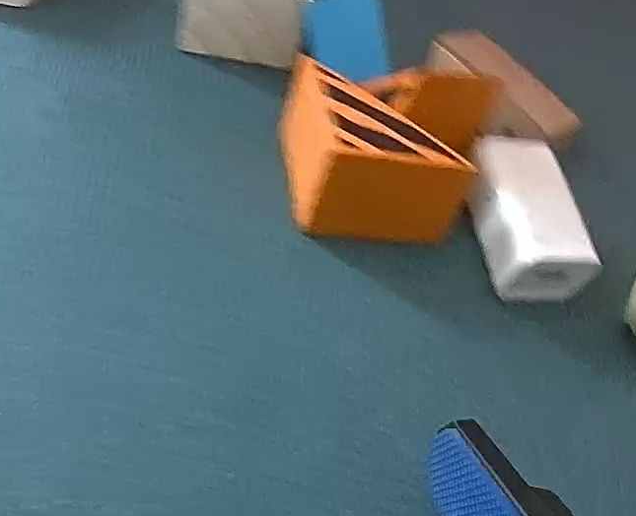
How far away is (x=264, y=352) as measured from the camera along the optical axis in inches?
5.44

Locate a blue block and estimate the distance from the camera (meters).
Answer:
(344, 31), 0.179 meters

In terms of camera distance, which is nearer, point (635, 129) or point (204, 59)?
point (204, 59)

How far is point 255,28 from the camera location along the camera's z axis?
0.196 metres

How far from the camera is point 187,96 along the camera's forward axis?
18.8cm

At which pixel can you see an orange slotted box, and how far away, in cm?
(379, 173), 15.0 cm

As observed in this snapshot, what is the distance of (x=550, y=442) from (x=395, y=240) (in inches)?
2.73

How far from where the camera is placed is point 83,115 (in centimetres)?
17.2

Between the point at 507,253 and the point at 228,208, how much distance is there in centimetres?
7.6

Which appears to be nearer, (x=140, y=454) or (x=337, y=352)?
(x=140, y=454)

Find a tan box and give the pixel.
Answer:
(511, 85)

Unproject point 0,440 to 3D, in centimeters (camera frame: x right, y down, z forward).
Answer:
(-6.3, 3.8, 10.8)

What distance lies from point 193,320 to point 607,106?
0.226 meters

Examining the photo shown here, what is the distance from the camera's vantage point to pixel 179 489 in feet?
0.372

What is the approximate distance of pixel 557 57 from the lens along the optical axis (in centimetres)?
27.9

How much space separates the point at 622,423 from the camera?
0.496ft

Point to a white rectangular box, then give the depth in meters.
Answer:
[533, 220], 0.160 meters

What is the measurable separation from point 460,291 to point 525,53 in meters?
0.162

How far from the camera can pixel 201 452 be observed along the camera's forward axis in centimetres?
12.0

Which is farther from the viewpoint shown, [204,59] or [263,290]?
[204,59]

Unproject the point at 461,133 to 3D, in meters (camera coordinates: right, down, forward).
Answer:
(0.044, -0.036, 0.175)
